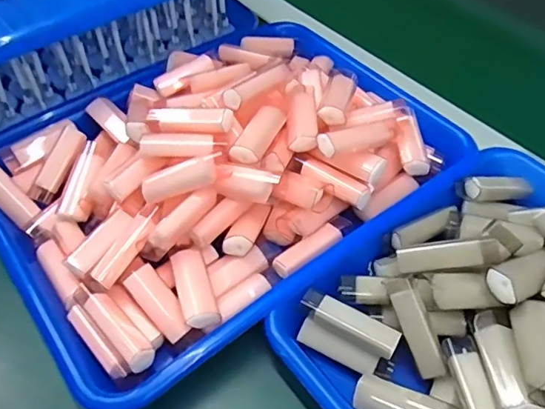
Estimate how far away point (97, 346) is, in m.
0.316
